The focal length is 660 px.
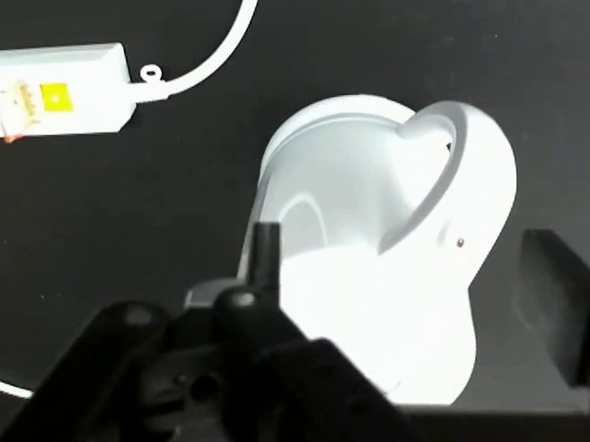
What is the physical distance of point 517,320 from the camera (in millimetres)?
536

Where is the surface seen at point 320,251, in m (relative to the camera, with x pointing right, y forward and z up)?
(0.011, 0.302, -0.014)

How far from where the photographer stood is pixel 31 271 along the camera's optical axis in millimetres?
555

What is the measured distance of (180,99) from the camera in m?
0.454

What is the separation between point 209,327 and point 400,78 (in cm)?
33.9

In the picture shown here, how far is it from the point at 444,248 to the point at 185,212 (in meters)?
0.266

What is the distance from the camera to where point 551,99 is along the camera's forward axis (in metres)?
0.429

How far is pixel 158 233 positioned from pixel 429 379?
0.270 metres

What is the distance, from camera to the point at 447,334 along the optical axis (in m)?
0.313

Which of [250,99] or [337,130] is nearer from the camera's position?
[337,130]

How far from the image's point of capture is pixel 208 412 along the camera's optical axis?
0.121 m

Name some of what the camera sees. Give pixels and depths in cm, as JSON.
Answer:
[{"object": "kettle", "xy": [356, 294], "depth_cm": 29.9}]

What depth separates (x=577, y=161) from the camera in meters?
0.452

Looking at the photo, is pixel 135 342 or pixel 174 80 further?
pixel 174 80

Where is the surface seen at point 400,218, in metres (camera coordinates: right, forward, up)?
(0.050, 0.314, 0.001)

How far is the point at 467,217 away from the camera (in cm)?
28.7

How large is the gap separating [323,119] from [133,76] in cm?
13.6

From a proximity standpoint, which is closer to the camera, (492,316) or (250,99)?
(250,99)
